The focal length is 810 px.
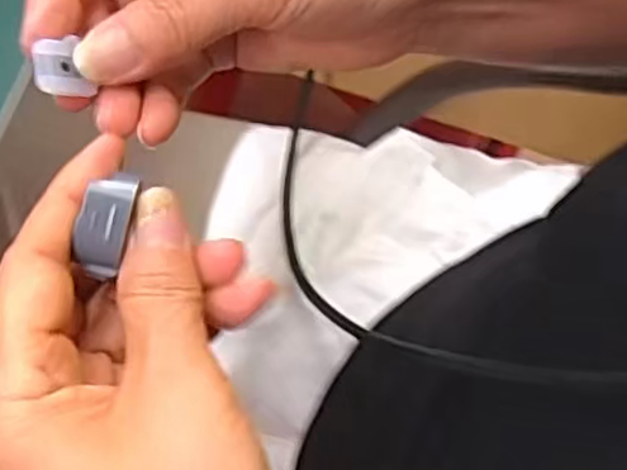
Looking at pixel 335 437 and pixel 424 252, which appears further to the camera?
pixel 424 252

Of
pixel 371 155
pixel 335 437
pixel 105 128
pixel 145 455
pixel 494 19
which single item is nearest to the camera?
pixel 145 455

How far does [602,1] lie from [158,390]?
190mm

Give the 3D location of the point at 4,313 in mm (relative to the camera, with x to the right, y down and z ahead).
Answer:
(-74, 19, 191)

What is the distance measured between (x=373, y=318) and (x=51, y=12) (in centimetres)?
22.8

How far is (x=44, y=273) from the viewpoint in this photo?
19.9 centimetres

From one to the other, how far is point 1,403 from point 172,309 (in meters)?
0.05

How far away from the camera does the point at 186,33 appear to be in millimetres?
221

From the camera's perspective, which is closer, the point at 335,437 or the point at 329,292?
the point at 335,437

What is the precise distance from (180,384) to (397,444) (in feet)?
0.46

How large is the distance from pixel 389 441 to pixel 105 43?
179 mm

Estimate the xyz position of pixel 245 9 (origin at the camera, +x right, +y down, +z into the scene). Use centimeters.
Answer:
(-1.9, -6.2, 22.0)

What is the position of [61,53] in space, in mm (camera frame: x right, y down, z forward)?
(-70, -50, 217)

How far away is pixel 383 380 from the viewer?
326mm

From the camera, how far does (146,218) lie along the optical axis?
0.707ft

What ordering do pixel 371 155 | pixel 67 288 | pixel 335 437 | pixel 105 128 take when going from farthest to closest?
pixel 371 155
pixel 335 437
pixel 105 128
pixel 67 288

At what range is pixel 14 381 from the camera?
185 millimetres

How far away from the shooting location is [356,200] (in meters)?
0.45

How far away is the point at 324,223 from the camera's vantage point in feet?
1.46

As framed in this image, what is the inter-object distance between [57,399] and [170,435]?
2.8cm

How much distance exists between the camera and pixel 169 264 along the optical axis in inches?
8.39

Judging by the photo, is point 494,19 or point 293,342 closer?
point 494,19

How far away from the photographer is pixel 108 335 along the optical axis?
0.23 metres
